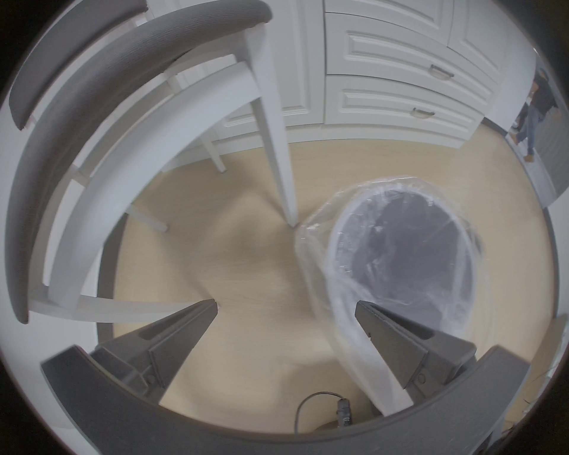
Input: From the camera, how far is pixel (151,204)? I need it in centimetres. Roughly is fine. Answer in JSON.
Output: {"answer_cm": 58}
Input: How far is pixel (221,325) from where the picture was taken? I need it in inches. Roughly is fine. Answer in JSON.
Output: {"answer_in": 14}
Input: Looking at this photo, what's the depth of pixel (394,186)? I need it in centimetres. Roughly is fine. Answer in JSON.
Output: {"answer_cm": 18}
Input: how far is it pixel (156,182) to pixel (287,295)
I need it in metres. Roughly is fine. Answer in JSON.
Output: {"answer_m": 0.83}
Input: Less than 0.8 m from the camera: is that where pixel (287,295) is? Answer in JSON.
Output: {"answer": true}
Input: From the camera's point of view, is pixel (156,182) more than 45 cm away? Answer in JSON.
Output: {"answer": true}
